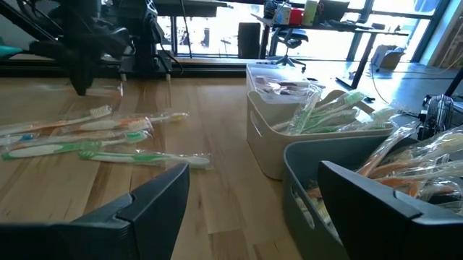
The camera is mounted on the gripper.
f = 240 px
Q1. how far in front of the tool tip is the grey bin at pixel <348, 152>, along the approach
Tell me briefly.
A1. That'd be 0.174 metres.

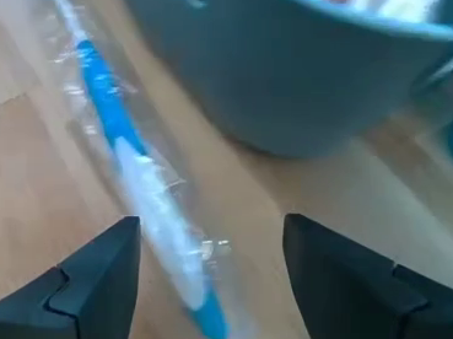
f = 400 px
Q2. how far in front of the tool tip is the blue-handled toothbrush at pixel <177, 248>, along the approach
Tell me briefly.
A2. That'd be 0.007 metres.

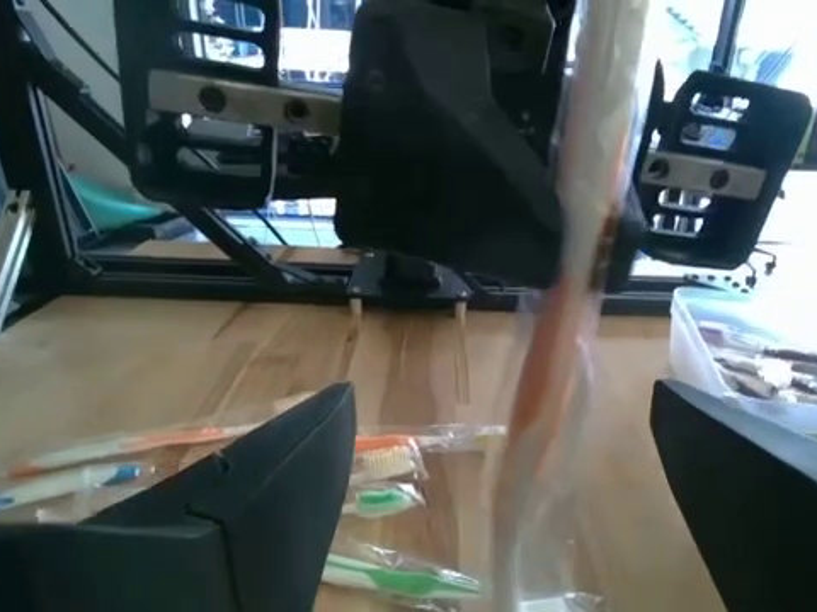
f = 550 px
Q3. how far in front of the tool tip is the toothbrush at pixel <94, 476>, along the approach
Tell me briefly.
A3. That'd be 0.173 metres.

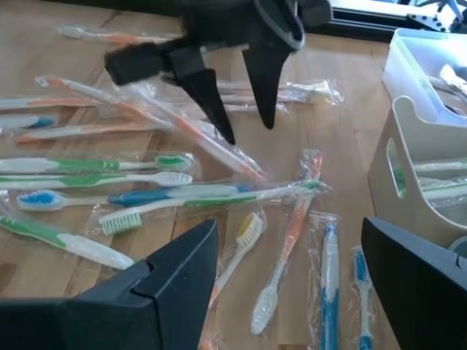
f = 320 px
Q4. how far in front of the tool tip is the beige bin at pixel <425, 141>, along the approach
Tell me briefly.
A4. That'd be 0.199 metres.

